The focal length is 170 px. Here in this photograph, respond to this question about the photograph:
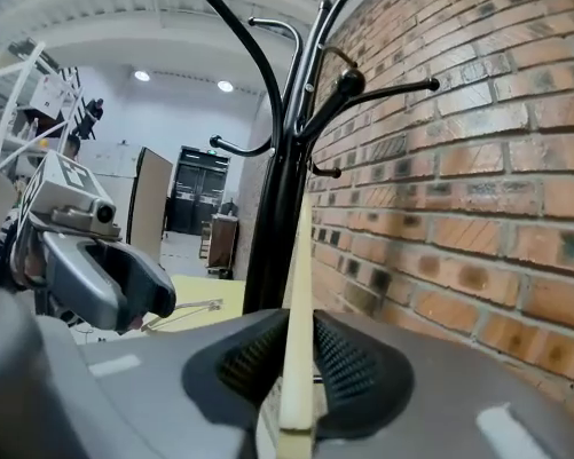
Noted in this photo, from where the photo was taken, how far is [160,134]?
13.864 feet

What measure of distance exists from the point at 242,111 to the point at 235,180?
217.0cm

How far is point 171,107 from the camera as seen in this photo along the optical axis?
4.115 meters

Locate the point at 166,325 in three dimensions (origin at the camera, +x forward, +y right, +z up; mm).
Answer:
(633, -533, -422)

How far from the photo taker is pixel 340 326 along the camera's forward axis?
8.1 cm

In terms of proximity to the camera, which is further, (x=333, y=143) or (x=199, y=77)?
(x=199, y=77)

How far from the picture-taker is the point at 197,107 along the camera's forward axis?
4.348 m

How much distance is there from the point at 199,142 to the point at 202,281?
16.441 feet

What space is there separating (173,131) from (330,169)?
19.794 ft

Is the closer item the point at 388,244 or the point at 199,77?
the point at 388,244

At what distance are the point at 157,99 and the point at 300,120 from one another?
6.713 m

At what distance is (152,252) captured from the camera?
2.321 metres

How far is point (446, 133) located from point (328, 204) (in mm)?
394

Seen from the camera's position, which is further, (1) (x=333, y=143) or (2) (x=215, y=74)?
(2) (x=215, y=74)

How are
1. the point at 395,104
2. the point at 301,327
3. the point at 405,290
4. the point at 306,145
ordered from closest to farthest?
the point at 301,327
the point at 306,145
the point at 405,290
the point at 395,104

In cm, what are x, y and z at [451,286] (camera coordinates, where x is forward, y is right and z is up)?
(19.8, 25.5, -9.1)

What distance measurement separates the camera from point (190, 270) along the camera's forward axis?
3147 mm

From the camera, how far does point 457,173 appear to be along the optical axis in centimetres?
20.5

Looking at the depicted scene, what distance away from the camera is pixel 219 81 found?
411.5 centimetres

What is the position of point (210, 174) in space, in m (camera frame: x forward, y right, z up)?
(4.978, -2.351, 1.664)

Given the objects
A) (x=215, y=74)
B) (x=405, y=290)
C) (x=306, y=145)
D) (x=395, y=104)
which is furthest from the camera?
(x=215, y=74)

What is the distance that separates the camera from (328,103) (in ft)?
0.394

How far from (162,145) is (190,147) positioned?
35.24 inches
